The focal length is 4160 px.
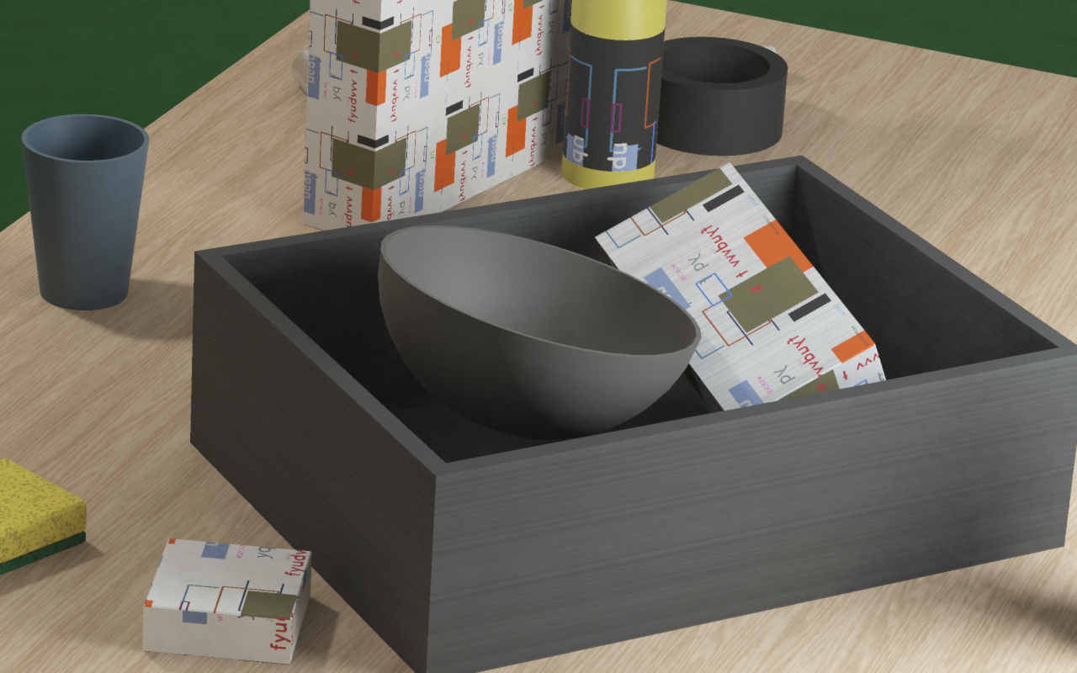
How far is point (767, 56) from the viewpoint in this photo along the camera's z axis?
2.860 m

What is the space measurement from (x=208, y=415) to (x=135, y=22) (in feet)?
10.499

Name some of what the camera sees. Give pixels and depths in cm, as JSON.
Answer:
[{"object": "box", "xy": [743, 296], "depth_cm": 232.0}, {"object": "cup", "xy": [84, 206], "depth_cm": 249.8}]

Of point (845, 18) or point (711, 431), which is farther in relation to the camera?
point (845, 18)

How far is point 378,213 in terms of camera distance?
8.666ft

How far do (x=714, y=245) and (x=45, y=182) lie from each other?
1.393 ft

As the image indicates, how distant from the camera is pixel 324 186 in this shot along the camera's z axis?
265.3cm

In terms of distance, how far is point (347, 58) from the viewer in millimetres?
2607

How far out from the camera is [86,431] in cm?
238.7

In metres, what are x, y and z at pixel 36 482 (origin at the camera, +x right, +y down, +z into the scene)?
(-0.274, 0.080, 2.270)

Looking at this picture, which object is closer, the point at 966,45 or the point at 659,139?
the point at 659,139

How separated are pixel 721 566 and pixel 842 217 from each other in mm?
326

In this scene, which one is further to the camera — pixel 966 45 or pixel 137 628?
pixel 966 45

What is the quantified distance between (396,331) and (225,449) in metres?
0.157

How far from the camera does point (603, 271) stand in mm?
2344

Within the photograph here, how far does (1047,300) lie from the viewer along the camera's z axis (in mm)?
2630

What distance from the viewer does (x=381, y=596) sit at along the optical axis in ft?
7.140

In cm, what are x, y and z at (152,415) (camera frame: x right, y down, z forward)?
(-22.4, 4.6, 240.9)
